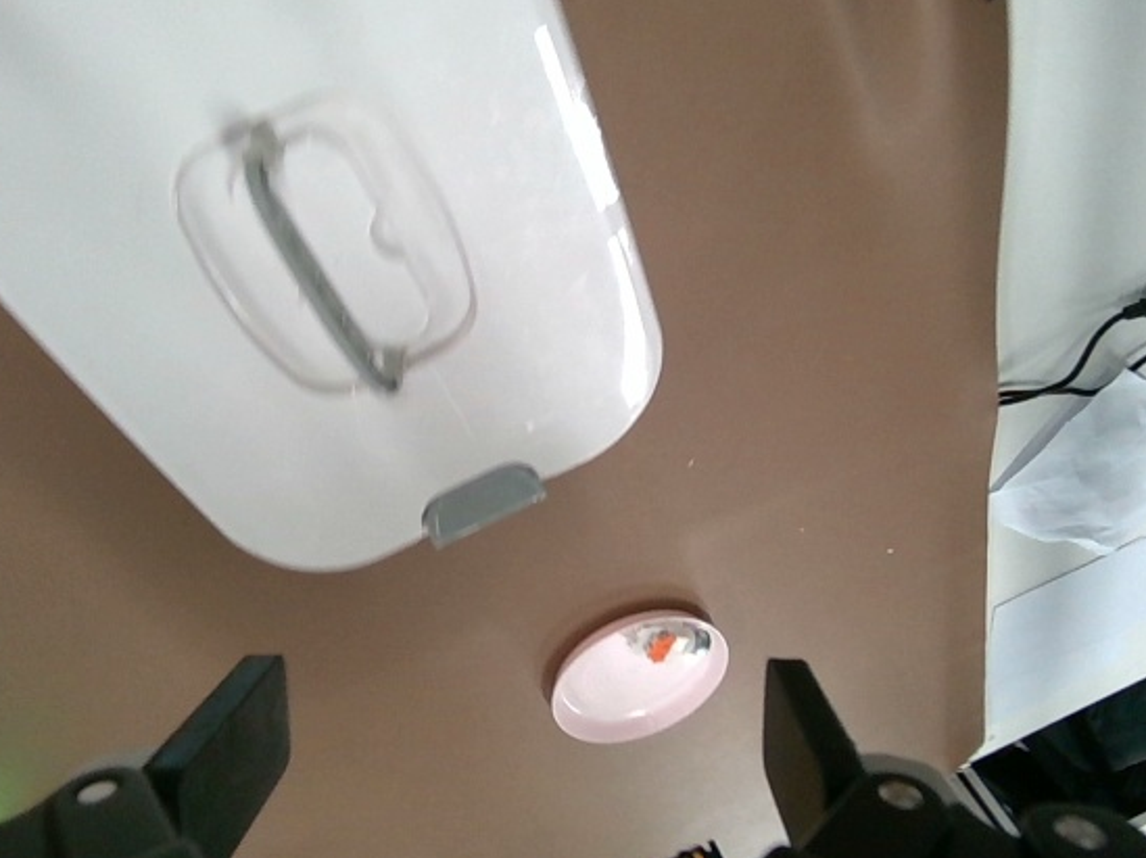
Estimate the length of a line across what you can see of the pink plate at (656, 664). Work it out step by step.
Actual size ≈ 18.3 cm
Edge pixels: (554, 717), (720, 634)
Size in pixels = √((720 - 554)² + (717 - 634)²) = 186 px
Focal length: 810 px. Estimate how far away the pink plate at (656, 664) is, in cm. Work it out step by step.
Distance from the camera = focal length × actual size / size in pixels = 810 × 18.3 / 186 = 79.7 cm
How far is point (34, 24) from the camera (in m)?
0.26
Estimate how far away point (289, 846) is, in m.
0.81
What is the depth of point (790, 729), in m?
0.13
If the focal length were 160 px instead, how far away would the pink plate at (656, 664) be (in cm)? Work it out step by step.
Distance from the camera = focal length × actual size / size in pixels = 160 × 18.3 / 186 = 15.7 cm
